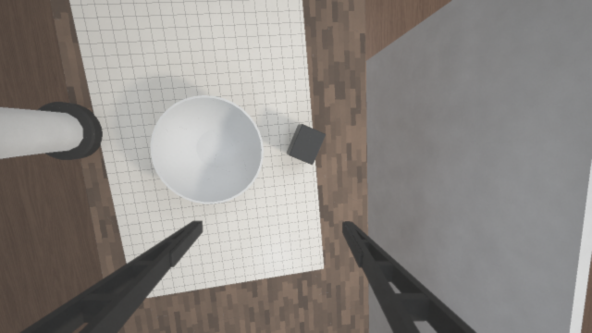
lateral correction for the bowl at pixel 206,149 ... Left
gap fingertips pixel 185,220 ... 351 mm
fingers-to-bowl vertical offset, gripper frame ... 17 mm up
the block lateral side relative to the gripper ... Right
the block forward offset from the fingertips along the gripper's axis ... 255 mm
